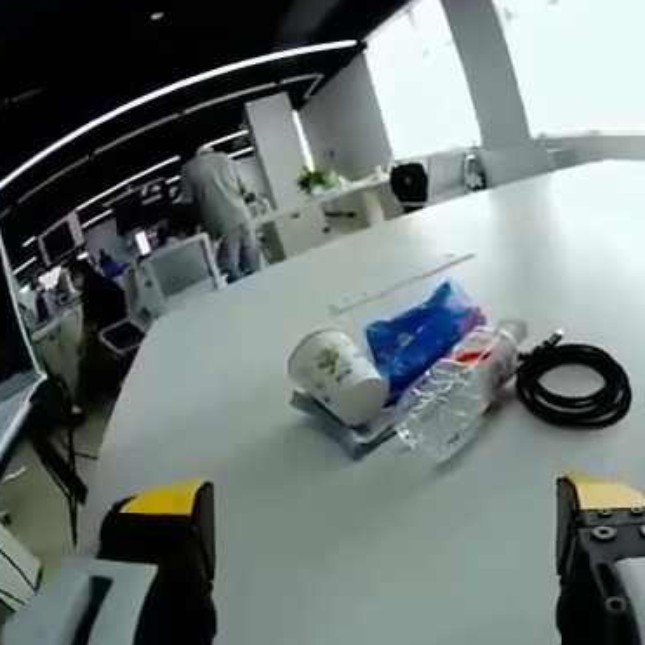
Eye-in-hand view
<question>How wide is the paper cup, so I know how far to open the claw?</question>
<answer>6.0 centimeters</answer>
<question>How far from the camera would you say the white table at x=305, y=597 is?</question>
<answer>19.4 centimeters</answer>
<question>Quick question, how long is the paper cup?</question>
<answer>10.0 centimeters</answer>
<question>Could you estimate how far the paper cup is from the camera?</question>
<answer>32.1 centimeters</answer>
